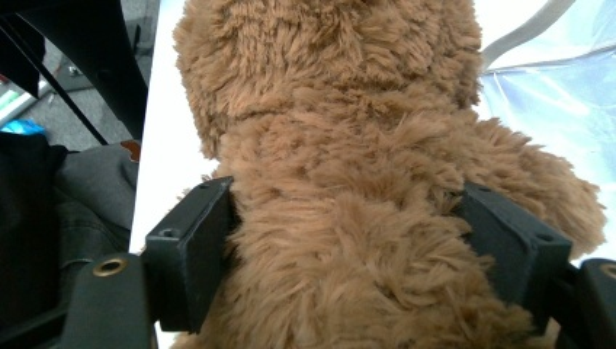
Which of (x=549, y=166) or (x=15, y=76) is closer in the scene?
(x=549, y=166)

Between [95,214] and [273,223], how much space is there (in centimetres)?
29.4

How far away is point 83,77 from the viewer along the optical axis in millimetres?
1199

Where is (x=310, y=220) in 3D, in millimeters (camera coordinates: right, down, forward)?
(1, 11, 78)

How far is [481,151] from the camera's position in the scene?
95 mm

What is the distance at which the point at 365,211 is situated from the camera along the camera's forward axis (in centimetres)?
7.7

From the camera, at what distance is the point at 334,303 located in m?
0.07

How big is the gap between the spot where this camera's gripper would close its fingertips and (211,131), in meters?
0.05

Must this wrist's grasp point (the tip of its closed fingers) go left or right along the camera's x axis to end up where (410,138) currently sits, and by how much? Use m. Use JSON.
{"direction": "right", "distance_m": 0.019}

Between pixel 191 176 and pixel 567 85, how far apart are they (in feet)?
0.87

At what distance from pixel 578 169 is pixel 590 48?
9.6 centimetres

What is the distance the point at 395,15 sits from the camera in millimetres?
91

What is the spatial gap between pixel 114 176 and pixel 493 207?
0.34 m

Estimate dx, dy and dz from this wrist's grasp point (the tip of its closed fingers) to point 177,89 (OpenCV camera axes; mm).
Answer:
(-111, -74, 135)

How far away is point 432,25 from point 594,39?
8.71 inches

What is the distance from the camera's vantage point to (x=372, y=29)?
9.1cm

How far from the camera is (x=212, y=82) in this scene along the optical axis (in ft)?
0.33

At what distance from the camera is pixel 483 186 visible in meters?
0.09

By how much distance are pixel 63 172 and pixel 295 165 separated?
0.33 metres

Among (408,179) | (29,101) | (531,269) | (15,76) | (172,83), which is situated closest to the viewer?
(531,269)

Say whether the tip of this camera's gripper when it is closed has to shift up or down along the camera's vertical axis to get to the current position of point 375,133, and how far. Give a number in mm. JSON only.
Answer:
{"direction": "up", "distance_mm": 18}

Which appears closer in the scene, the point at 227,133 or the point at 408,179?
the point at 408,179

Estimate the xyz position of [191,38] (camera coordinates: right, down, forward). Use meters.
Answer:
(-0.038, -0.044, 0.102)

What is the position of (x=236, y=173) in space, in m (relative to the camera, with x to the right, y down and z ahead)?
(-0.021, 0.000, 0.093)

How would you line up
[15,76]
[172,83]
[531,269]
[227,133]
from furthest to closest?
[15,76]
[172,83]
[227,133]
[531,269]

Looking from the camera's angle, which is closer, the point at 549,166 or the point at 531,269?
the point at 531,269

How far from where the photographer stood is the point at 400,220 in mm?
76
